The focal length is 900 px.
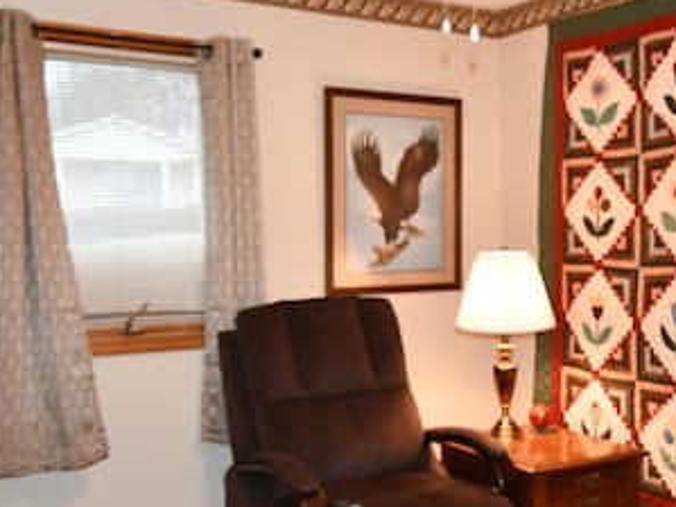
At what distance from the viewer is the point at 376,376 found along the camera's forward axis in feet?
11.4

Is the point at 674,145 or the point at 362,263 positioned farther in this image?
the point at 362,263

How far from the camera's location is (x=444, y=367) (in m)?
4.39

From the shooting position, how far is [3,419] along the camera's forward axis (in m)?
3.23

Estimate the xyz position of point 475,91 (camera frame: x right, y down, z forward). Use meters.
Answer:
(0.70, -0.82, 4.49)

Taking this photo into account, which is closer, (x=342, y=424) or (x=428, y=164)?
(x=342, y=424)

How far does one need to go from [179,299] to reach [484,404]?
168cm

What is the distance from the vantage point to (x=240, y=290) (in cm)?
371

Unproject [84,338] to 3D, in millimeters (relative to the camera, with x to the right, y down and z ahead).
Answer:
(-928, 314, 3411)

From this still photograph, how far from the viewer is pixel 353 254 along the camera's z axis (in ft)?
13.5

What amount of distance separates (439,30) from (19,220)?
2.17 meters

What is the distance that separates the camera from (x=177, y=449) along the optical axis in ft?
12.3

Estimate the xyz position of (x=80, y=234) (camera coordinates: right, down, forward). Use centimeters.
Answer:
(-99, -7, 358)

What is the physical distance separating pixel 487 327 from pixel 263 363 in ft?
2.77

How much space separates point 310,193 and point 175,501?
1419 mm

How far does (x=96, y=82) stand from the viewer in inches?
142

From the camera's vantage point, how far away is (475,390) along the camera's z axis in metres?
4.49

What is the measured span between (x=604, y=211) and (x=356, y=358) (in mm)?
1312

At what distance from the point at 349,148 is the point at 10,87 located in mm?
1456

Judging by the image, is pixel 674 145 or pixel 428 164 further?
pixel 428 164

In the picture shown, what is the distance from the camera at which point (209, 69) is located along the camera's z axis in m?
3.70
